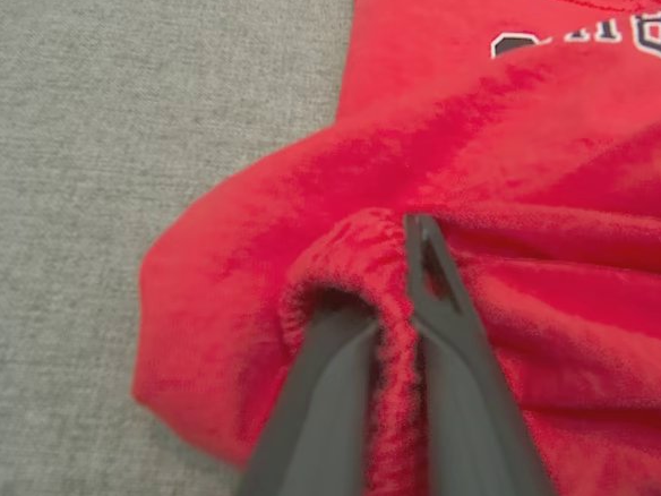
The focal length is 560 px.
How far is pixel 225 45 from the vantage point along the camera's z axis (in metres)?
0.154

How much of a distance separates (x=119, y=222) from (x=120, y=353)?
1.17 inches

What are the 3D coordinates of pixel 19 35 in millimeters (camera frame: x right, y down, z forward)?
(-85, -58, 152)

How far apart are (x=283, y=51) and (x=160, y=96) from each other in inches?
1.46

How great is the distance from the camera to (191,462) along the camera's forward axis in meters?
0.097

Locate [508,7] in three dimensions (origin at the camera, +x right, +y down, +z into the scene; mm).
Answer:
(52, -71, 153)

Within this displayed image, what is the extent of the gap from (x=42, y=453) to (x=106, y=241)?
0.134ft

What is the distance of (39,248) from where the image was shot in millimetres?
116

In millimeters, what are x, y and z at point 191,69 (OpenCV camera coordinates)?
(-37, -48, 148)

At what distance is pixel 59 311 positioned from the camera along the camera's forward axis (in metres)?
0.109

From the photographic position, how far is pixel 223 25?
0.524 feet

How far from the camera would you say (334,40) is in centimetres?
15.9

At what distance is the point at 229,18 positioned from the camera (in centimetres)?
16.2

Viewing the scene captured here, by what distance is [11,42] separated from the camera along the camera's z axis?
15.0 cm

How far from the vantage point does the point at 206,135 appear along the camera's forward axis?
0.135 meters
